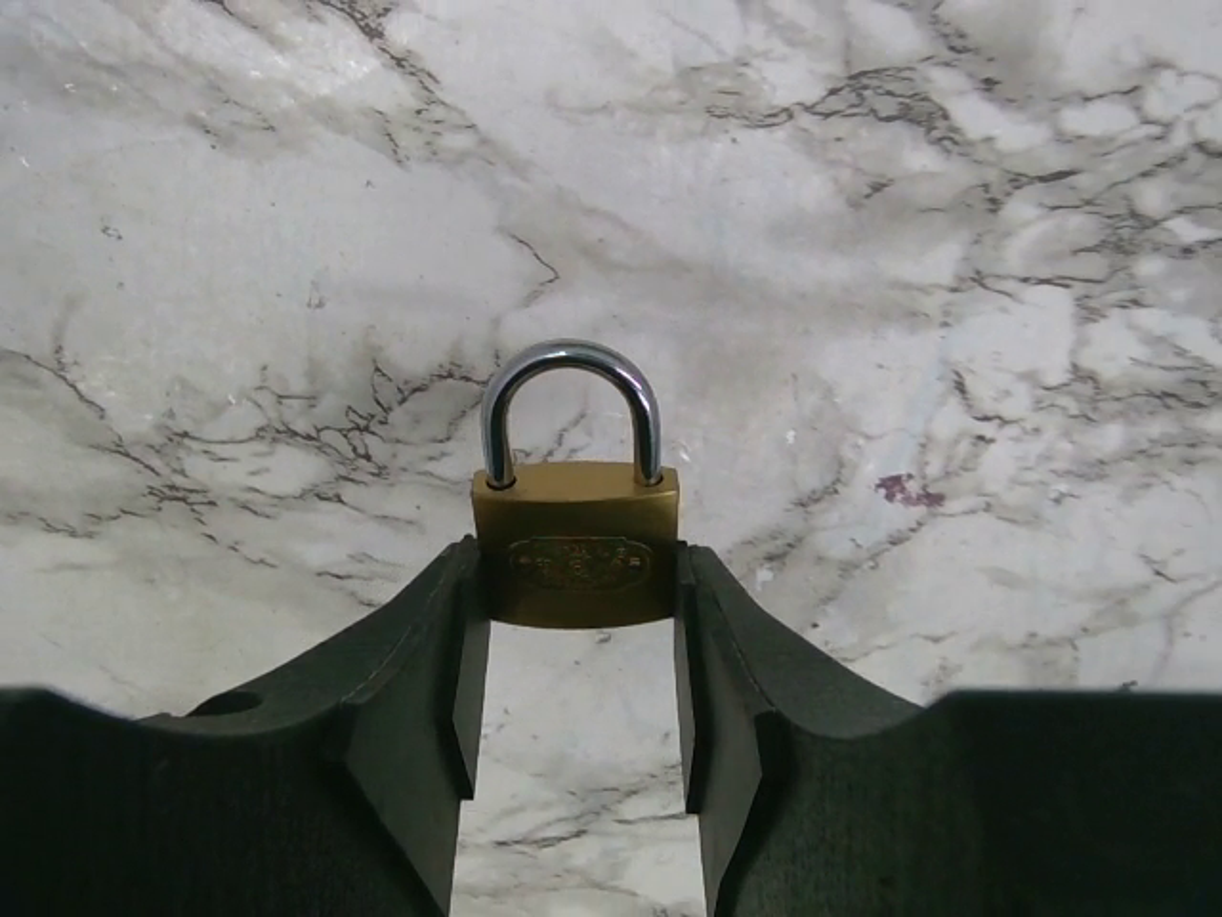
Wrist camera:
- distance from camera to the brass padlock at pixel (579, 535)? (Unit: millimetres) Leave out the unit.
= 136
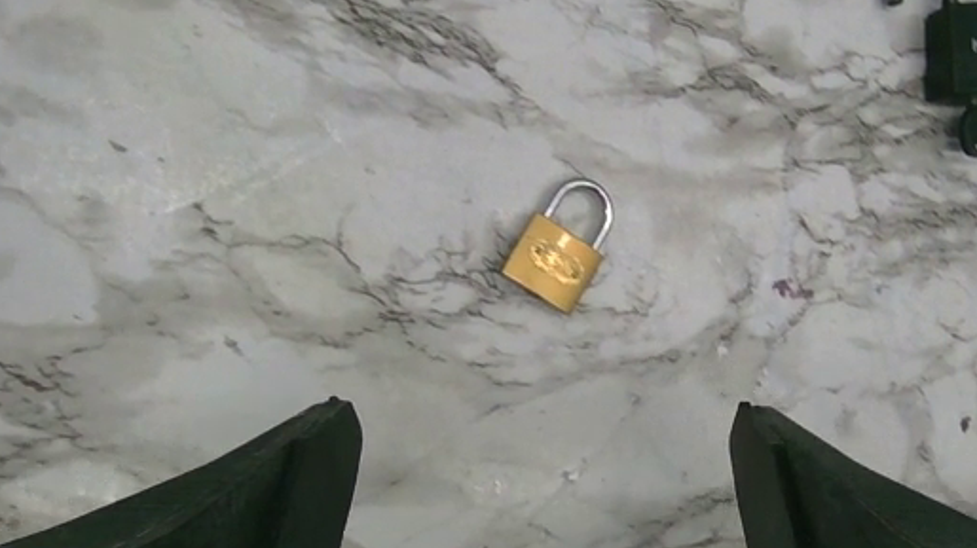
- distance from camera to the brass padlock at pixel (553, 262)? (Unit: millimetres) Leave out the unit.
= 321
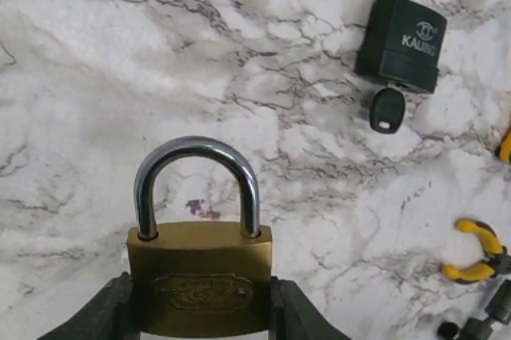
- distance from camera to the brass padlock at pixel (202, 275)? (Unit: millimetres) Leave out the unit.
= 136
